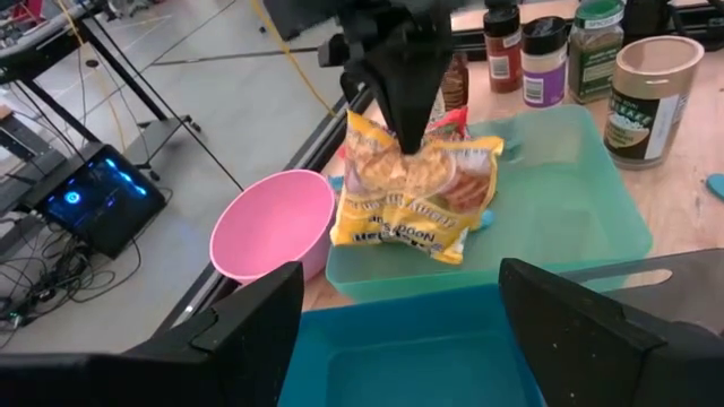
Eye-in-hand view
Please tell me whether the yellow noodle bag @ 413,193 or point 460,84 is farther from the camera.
point 460,84
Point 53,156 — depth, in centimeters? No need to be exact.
approx. 204 cm
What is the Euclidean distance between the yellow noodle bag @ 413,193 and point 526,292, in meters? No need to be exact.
approx. 0.18 m
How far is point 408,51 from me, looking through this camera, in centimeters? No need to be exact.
approx. 22 cm
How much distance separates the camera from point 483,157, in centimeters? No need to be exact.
approx. 27 cm
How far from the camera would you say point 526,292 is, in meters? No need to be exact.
approx. 0.09 m
